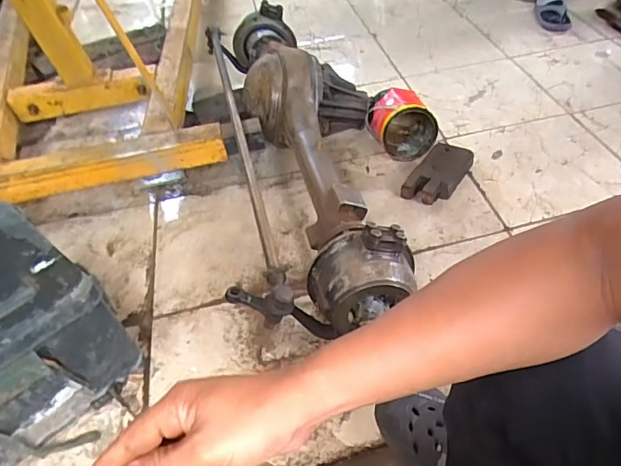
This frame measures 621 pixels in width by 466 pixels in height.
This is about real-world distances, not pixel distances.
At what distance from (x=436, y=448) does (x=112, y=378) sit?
1.971ft

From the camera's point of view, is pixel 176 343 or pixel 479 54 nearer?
pixel 176 343

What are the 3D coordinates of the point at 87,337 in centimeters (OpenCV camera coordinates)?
(-35.6, 17.3, 84.1)

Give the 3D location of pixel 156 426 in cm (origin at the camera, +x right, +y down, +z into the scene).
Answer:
(-9.6, 12.4, 31.9)

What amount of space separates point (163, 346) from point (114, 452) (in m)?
0.694

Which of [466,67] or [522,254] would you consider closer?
[522,254]

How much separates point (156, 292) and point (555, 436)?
0.917 m

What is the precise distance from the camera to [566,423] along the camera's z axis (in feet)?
1.032

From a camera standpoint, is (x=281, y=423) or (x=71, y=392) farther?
(x=71, y=392)

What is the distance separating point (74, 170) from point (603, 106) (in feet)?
4.227

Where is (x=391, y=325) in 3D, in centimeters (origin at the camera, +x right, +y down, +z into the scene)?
(5.5, 6.2, 31.5)

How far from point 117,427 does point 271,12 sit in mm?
1168

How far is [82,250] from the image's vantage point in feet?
3.927

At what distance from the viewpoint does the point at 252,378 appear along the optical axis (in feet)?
1.077

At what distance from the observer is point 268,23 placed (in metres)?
1.492

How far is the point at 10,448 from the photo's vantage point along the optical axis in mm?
823

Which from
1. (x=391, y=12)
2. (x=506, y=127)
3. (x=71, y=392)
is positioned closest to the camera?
(x=71, y=392)

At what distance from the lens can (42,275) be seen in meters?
0.843

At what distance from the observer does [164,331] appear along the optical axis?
100.4cm

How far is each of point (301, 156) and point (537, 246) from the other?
2.827 feet

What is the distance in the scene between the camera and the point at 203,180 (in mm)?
1342

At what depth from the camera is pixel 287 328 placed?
3.180 ft

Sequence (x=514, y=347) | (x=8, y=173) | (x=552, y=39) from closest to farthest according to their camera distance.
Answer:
1. (x=514, y=347)
2. (x=8, y=173)
3. (x=552, y=39)
